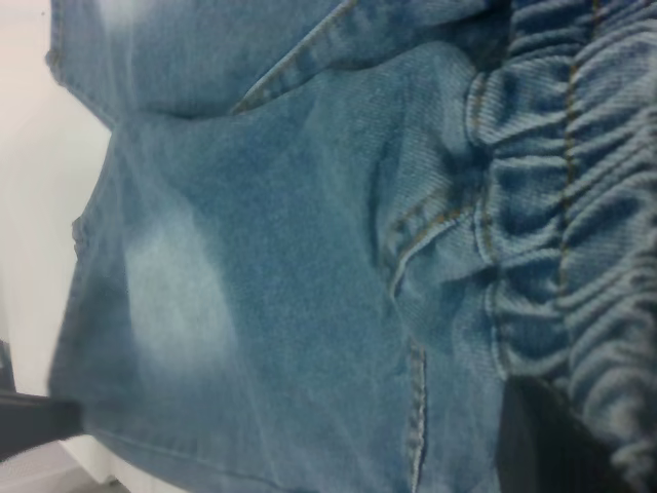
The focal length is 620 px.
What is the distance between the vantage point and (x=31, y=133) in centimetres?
57.2

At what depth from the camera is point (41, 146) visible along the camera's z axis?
0.553 meters

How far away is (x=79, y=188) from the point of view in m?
0.485

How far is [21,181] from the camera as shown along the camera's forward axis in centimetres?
62.6

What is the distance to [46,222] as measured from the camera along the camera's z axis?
57.2 cm

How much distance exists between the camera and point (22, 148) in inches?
23.84

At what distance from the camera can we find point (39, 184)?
57.2cm

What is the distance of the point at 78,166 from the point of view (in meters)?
0.480
